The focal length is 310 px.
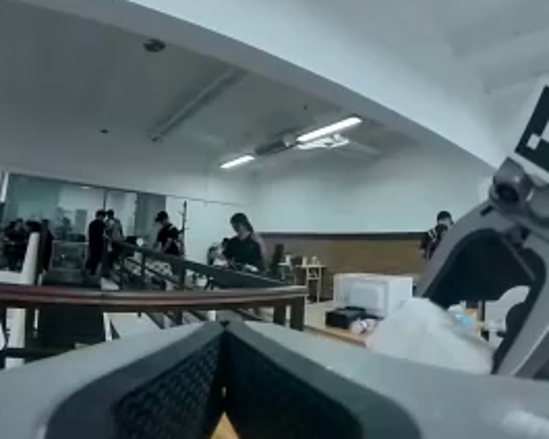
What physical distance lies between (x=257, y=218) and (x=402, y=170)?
10.589ft

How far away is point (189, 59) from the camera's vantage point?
3748mm

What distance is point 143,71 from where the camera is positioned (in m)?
3.955

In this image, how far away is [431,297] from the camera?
26.4 cm

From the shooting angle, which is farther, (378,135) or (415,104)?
(378,135)

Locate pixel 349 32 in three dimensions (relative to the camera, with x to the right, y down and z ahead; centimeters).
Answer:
(56.0, -130.0, 196.4)

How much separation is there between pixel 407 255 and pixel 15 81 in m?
6.980

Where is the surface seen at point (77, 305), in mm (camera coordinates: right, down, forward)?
(-685, 327, 980)

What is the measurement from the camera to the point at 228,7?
135.0 cm

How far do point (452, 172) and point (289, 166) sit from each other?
10.570 feet

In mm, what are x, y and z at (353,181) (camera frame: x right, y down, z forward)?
(1457, -686, 5730)

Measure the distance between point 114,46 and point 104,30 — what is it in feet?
1.092

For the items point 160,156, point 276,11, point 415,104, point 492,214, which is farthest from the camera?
point 160,156

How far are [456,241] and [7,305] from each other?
1.215 metres

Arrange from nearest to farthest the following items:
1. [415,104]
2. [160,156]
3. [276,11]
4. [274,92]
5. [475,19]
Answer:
1. [276,11]
2. [415,104]
3. [475,19]
4. [274,92]
5. [160,156]

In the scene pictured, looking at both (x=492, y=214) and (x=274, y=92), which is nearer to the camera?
(x=492, y=214)

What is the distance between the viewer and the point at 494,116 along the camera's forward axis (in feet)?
12.567

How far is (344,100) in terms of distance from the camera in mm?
1990

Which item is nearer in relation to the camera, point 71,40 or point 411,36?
point 411,36

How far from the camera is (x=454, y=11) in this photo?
2724 millimetres

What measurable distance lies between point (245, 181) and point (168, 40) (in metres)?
5.157

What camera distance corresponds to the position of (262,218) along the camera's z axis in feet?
22.541

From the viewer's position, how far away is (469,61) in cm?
332.5
